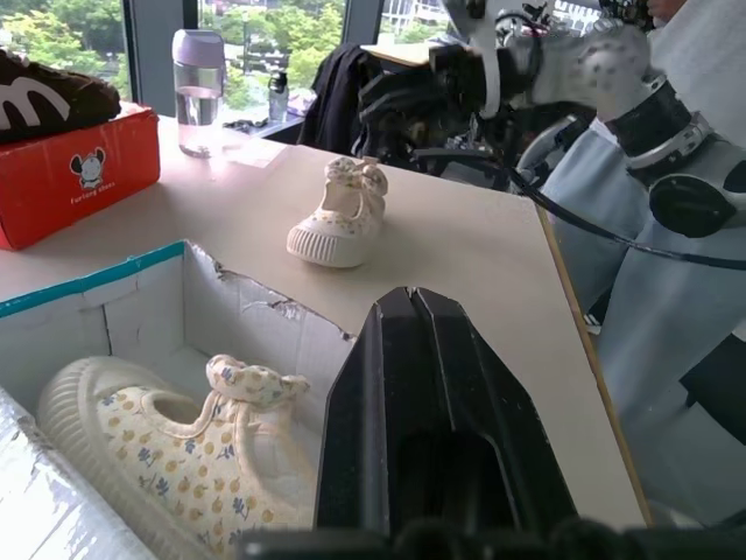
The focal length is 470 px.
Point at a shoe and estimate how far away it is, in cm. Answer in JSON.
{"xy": [335, 238], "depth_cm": 43.6}
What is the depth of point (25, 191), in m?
0.40
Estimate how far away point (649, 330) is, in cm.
80.2
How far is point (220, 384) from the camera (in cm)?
20.1
